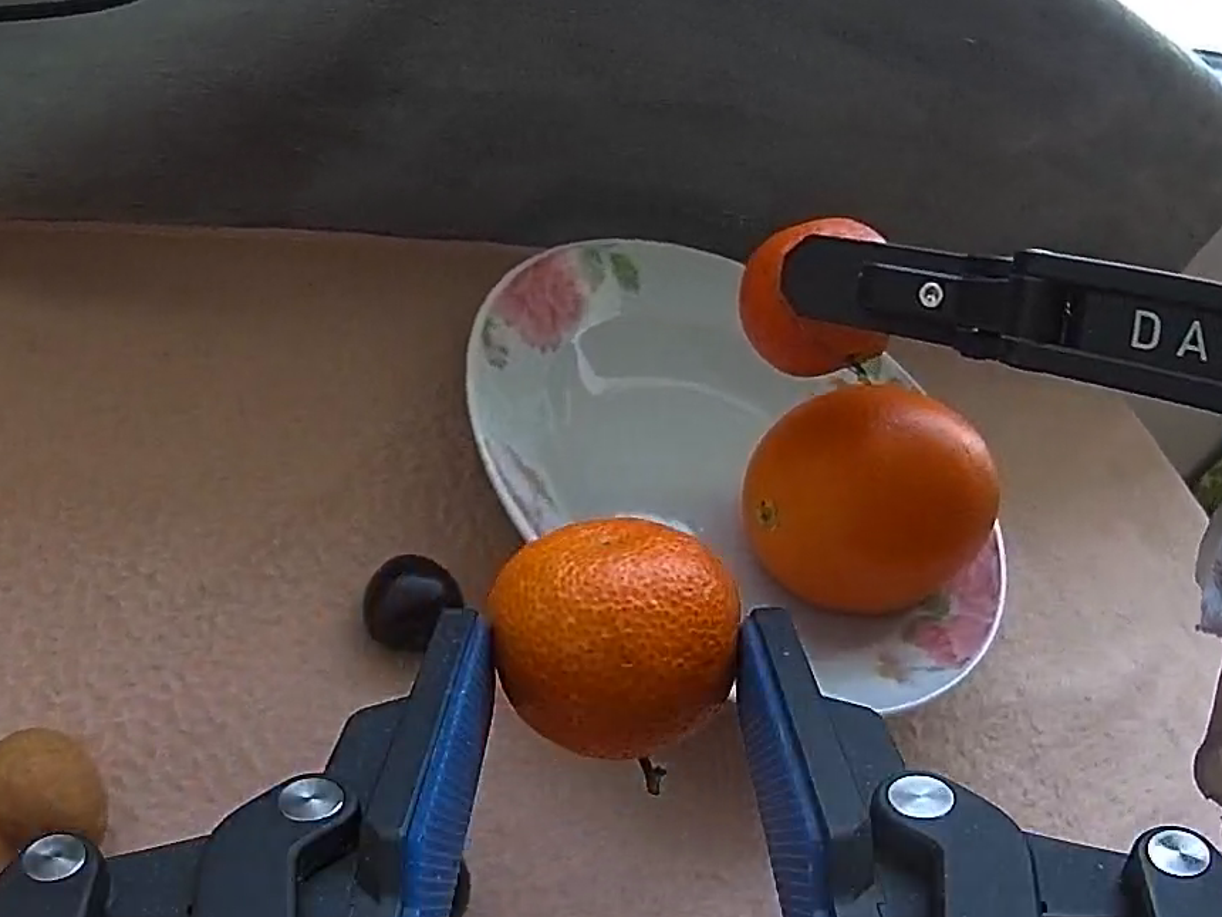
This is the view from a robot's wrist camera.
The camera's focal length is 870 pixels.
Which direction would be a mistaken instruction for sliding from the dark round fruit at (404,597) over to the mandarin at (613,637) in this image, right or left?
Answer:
Left.
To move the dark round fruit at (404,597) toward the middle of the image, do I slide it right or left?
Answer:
Right.
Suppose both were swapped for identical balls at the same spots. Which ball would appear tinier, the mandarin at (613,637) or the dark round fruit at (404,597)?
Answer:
The dark round fruit.
